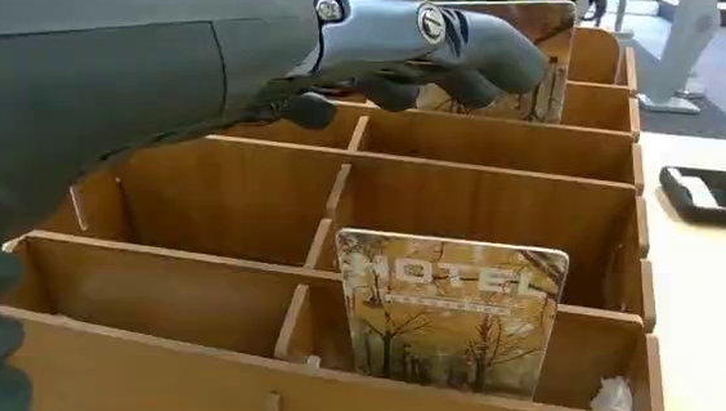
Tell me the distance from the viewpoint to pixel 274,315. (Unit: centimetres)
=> 17.5 cm
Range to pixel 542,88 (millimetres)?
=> 193 mm
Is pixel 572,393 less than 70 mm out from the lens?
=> nope
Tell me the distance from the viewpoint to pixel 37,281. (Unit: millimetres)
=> 195 mm
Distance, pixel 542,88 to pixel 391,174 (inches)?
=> 2.4 in
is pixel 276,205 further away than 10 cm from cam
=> yep
